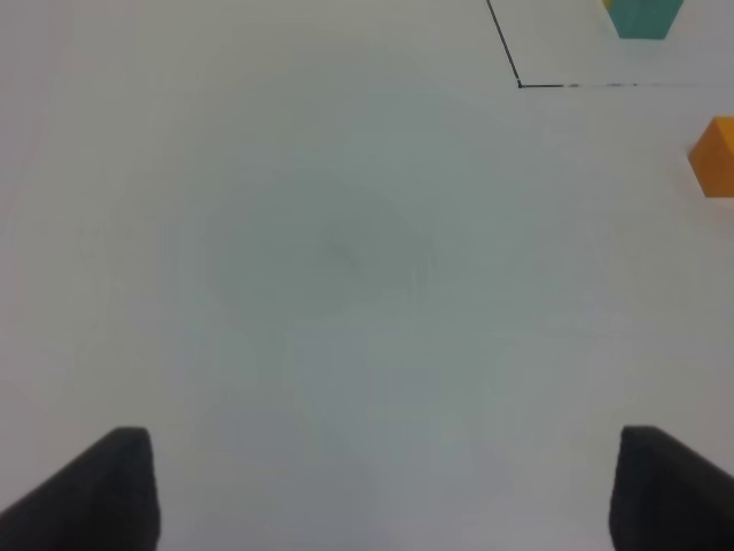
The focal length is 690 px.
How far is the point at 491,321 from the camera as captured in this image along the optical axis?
41.4 centimetres

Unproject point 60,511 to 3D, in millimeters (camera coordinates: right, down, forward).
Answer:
(-40, 30, 91)

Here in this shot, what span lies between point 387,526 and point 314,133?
0.272 metres

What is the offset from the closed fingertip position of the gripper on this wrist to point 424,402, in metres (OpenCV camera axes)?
(0.025, 0.037, 0.256)

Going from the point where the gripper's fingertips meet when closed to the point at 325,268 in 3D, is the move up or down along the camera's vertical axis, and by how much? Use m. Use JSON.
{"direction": "up", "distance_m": 0.037}

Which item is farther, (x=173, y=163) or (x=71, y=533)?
(x=173, y=163)

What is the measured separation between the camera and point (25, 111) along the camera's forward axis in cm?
47.5

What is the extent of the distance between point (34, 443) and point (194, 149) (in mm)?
214

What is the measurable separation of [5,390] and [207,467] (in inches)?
4.47

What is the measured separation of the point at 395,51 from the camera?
0.549 m

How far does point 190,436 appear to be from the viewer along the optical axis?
35.6 cm

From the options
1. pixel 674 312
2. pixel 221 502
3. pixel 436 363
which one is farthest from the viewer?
pixel 674 312

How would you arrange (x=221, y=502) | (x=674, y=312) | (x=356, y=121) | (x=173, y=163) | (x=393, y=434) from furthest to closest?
(x=356, y=121)
(x=173, y=163)
(x=674, y=312)
(x=393, y=434)
(x=221, y=502)

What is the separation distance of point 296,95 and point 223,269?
6.36 inches

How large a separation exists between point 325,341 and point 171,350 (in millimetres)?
84

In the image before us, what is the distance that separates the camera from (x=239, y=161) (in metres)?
0.468

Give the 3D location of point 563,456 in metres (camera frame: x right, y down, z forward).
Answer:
(0.100, 0.093, 0.370)

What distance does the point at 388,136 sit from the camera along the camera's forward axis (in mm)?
495

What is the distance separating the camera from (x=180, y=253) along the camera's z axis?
42.1cm

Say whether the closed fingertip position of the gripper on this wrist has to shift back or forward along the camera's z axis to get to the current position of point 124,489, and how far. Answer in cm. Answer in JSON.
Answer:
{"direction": "back", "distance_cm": 1.8}

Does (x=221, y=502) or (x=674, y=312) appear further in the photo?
(x=674, y=312)

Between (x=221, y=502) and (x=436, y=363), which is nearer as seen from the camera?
(x=221, y=502)

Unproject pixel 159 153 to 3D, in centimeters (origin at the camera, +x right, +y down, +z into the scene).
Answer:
(-14.2, -8.4, 46.5)

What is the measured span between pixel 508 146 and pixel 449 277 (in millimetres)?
128

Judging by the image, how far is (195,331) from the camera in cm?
39.2

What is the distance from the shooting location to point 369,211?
17.85 inches

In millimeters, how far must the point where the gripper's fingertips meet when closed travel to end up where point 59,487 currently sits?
54
